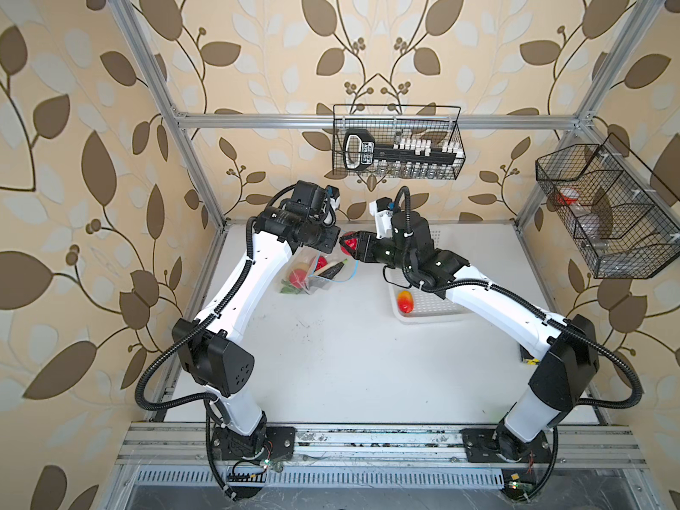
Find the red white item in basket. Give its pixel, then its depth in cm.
(569, 195), 81.7 cm
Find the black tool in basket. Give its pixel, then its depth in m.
(406, 158), 0.844 m
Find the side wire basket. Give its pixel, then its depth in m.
(600, 198), 0.820 m
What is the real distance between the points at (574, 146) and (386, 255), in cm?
60.9
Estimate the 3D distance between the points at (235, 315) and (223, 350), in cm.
5.1
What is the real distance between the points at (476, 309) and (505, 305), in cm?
4.5
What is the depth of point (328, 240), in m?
0.710
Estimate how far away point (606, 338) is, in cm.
85.3
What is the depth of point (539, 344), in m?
0.455
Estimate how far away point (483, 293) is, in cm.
52.4
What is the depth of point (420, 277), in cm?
58.1
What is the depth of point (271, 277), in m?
0.530
